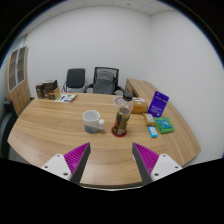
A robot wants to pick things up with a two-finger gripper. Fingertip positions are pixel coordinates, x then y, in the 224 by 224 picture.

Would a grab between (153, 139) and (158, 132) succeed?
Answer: No

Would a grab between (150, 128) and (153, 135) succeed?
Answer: No

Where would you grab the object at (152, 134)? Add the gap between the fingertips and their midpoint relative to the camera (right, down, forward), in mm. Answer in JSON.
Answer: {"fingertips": [[148, 137], [158, 134]], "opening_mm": 87, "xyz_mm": [254, 151, 484]}

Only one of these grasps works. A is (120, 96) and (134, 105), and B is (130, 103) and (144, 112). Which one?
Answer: A

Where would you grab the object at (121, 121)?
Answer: [[117, 99], [136, 103]]

